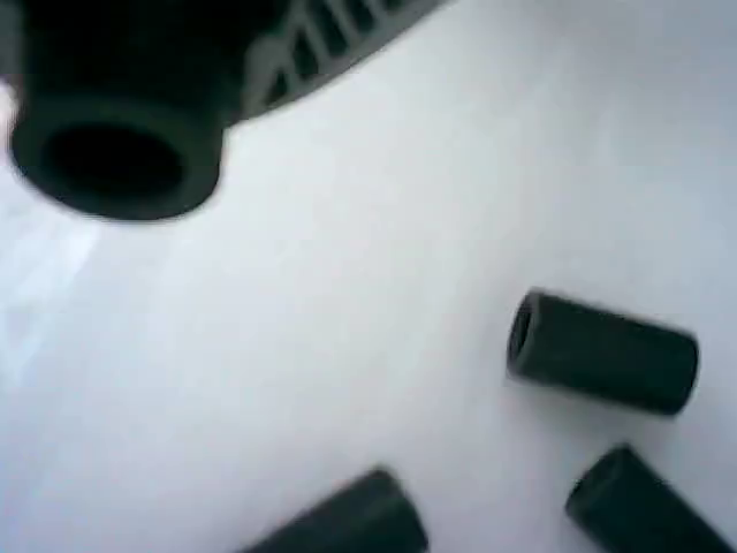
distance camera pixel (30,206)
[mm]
about 237 mm

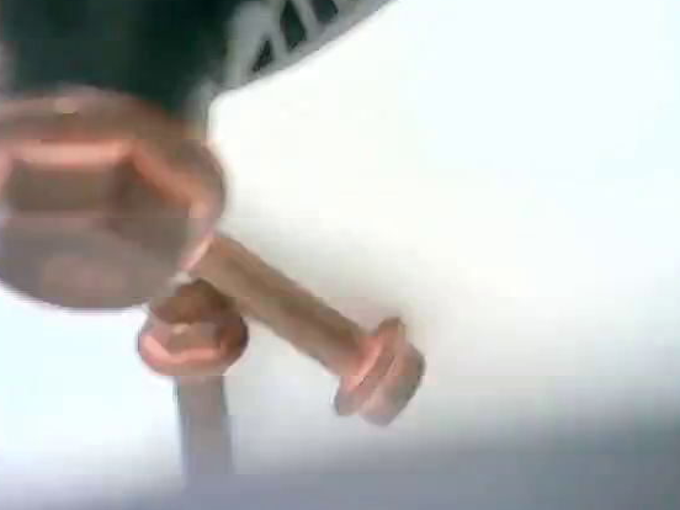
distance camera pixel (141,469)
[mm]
about 193 mm

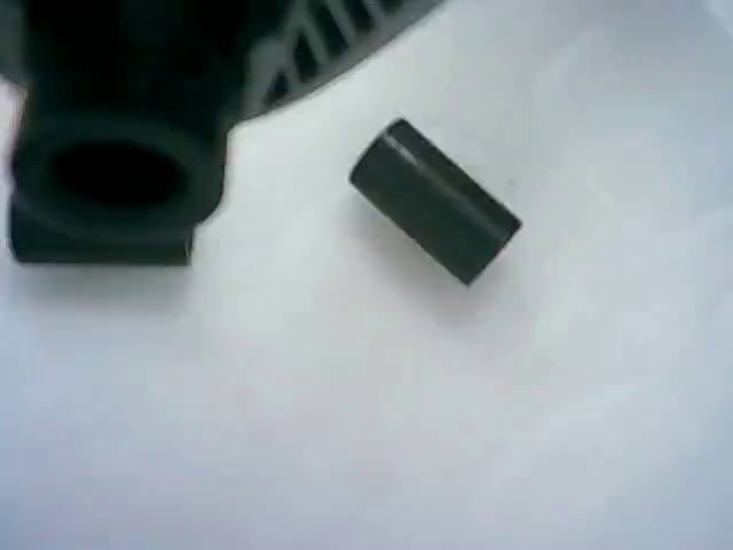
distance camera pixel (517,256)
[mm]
about 271 mm

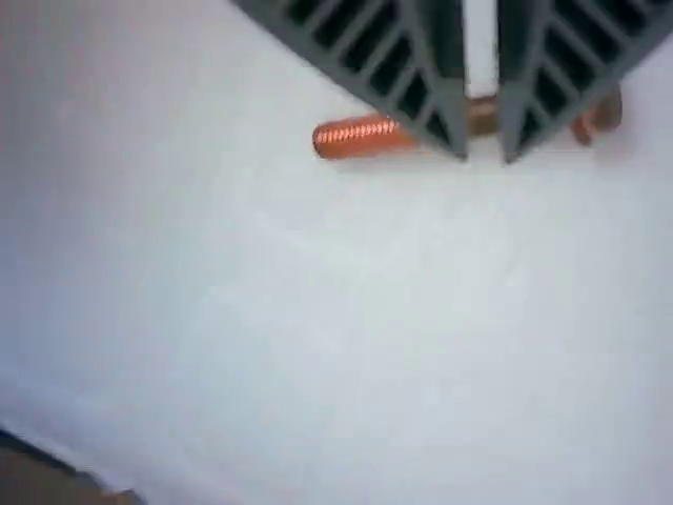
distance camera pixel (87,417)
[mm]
about 210 mm

